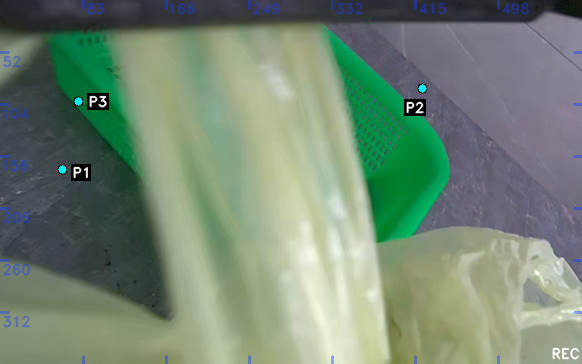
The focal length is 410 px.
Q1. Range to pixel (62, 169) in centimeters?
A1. 39.2

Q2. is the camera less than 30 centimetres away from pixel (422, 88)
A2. Nope.

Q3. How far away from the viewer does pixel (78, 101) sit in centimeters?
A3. 41.0

